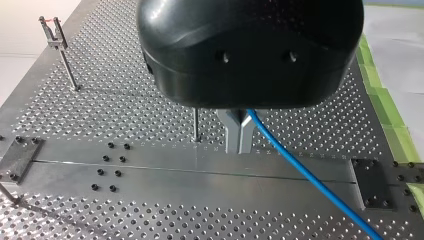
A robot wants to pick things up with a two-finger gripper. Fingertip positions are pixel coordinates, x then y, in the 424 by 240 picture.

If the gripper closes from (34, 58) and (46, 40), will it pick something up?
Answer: No

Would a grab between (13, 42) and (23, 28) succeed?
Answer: No

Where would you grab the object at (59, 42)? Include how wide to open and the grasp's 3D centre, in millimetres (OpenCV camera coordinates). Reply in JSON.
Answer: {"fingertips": [[37, 32], [69, 34]], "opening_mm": 61, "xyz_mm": [-307, -182, 578]}

